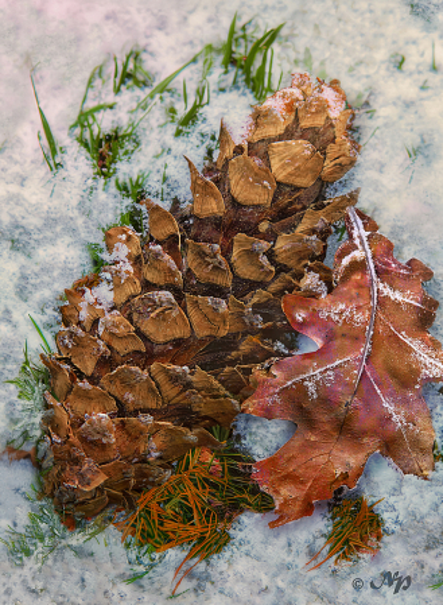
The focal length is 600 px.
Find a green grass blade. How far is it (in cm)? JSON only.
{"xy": [46, 130], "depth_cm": 21.4}
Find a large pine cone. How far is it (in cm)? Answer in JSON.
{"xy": [193, 305], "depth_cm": 16.8}
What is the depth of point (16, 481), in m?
0.199
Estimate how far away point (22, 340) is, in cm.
20.8
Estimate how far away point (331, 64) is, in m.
0.221
